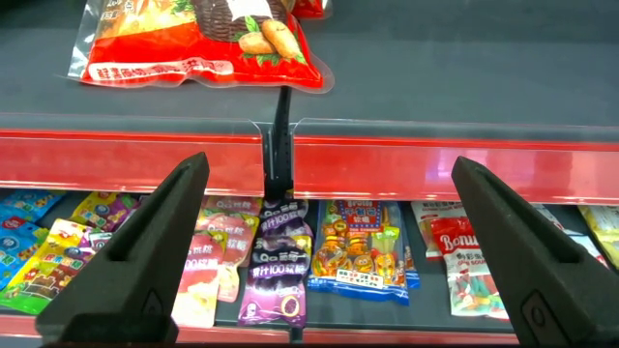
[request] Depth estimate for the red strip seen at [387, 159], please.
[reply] approximately 22.0 cm
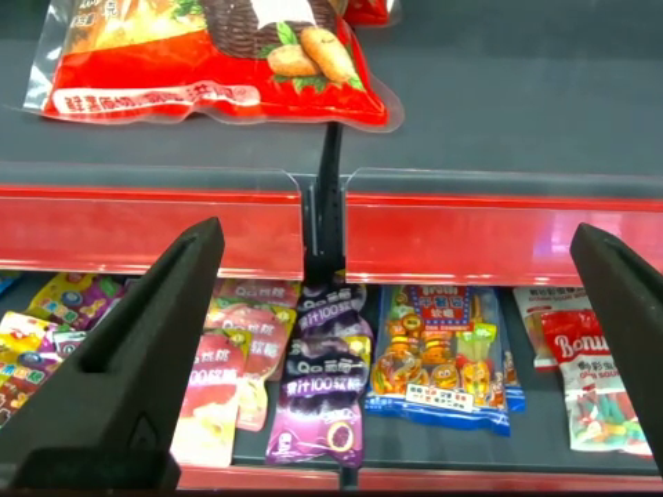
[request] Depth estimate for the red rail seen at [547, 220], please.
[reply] approximately 21.0 cm
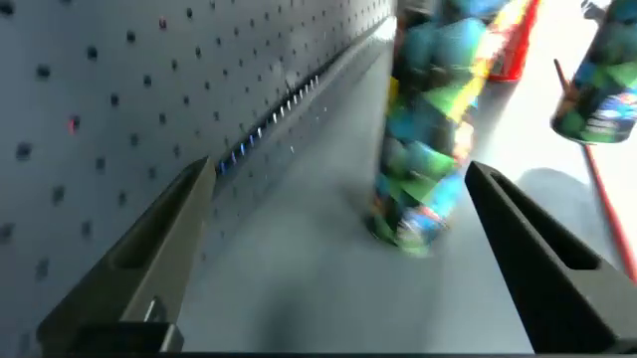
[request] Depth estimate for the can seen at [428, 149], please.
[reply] approximately 20.0 cm
